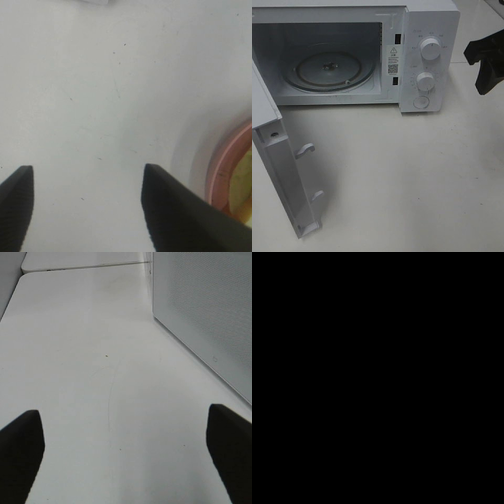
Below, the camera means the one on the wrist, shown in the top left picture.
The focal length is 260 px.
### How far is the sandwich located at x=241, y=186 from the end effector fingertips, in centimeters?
25.2 centimeters.

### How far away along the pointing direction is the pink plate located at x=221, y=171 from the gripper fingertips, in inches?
6.6 inches or so.

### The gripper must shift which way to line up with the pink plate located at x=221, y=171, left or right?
Right.

